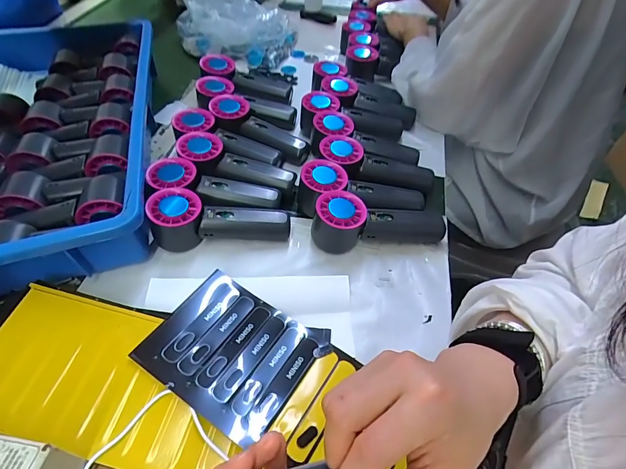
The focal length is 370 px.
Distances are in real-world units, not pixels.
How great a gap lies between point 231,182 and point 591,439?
402 mm

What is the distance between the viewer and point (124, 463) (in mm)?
290

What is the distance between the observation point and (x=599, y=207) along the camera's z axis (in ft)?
4.89

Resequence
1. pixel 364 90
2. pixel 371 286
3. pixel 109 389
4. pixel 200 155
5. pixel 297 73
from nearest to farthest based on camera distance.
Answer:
pixel 109 389 → pixel 371 286 → pixel 200 155 → pixel 364 90 → pixel 297 73

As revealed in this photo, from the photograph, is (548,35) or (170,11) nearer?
(548,35)

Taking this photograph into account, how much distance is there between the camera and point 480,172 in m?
0.65

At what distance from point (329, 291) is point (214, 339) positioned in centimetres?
12.7

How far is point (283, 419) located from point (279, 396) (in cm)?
1.9

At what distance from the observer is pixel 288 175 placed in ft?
1.58

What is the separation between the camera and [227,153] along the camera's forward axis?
49.0 centimetres

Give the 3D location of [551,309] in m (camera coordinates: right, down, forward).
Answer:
(0.181, 0.057, 0.284)

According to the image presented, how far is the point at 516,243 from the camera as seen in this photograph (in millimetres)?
697

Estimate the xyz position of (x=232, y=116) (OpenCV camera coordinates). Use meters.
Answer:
(-0.112, -0.166, 0.526)

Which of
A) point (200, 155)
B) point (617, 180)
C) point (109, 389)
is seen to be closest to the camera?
point (109, 389)

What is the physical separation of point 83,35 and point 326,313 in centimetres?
67.6

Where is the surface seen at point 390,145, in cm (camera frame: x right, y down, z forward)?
(11.1, -12.6, 53.3)

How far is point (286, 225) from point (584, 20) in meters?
0.46

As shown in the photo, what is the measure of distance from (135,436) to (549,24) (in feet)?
2.12

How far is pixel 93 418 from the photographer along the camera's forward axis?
30.4 cm

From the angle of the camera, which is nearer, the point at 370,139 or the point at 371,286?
the point at 371,286

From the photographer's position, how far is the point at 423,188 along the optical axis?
1.607 ft

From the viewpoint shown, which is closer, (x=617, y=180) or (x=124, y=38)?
(x=124, y=38)

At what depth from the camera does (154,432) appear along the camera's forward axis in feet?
0.99
